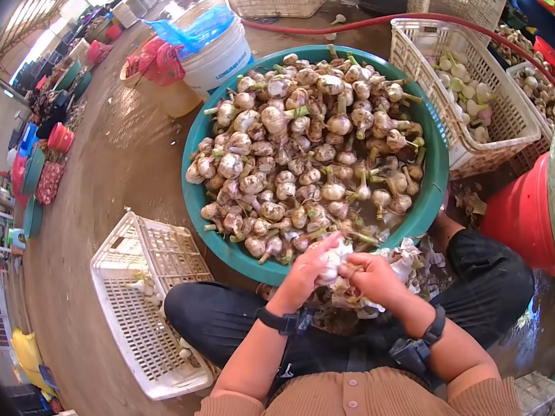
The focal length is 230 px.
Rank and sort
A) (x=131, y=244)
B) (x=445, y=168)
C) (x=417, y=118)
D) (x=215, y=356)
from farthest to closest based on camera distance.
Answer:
(x=131, y=244)
(x=417, y=118)
(x=445, y=168)
(x=215, y=356)

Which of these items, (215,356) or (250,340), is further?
(215,356)

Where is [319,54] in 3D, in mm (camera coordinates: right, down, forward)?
(130, -518, 624)

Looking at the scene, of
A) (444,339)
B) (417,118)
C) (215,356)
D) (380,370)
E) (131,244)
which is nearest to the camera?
(444,339)

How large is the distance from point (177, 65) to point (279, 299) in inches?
25.94

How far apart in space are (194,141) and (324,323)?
651 millimetres

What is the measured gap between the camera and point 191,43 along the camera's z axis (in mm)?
478

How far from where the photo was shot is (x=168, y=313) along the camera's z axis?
0.406m

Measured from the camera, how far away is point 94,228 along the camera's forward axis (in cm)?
108.2

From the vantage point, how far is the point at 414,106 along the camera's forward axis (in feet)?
1.789

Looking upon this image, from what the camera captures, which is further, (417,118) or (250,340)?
(417,118)

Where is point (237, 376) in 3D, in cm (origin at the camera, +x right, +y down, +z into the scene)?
(-7.0, 26.4, 27.8)

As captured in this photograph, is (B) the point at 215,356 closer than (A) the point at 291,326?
No

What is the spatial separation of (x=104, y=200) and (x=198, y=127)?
3.124 ft

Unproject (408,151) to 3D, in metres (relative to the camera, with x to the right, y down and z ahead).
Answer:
(0.340, -0.150, 0.503)

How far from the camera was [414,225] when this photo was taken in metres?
0.442

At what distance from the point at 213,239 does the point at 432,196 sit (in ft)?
1.805

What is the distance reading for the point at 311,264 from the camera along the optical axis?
30.6 cm

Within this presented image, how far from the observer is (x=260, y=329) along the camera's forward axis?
0.313 m

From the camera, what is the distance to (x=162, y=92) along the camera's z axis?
841mm

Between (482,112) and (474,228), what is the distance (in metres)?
0.433

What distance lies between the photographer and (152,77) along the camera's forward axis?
66.0 cm

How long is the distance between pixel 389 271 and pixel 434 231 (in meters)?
0.359
